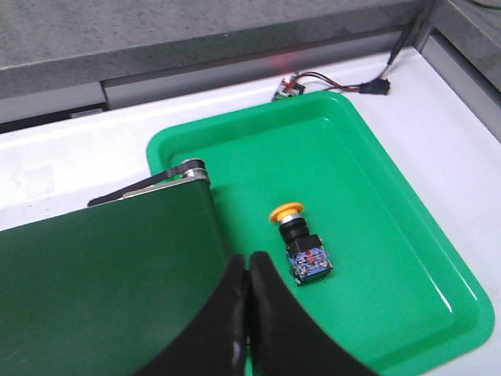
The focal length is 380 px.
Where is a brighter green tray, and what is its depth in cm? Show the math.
Location: (401, 301)
Endpoints: (227, 114), (470, 349)
Apparent size = √((470 - 227)² + (349 - 114)²) = 338 px
Actual size ≈ 33.6 cm
Distance from the camera = focal length × actual size / apparent size = 380 × 33.6 / 338 = 37.8 cm
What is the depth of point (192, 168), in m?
0.375
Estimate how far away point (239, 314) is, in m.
0.080
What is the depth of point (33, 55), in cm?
42.6
